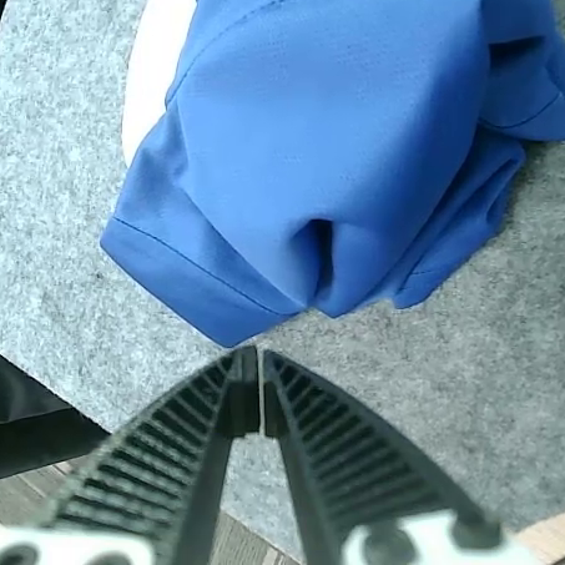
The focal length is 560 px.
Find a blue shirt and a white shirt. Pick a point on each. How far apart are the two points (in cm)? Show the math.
Blue shirt: at (354, 130), depth ≈ 14.7 cm
White shirt: at (156, 54), depth ≈ 22.0 cm
Gap in the image plane ≈ 8.4 cm
Depth gap = 22.0 - 14.7 = 7.3 cm
Distance = √(gap in the image plane² + depth gap²) = √(8.4² + 7.3²) = 11.1 cm
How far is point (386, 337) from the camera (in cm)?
24.6
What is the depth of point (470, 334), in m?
0.230
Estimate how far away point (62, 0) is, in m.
0.361
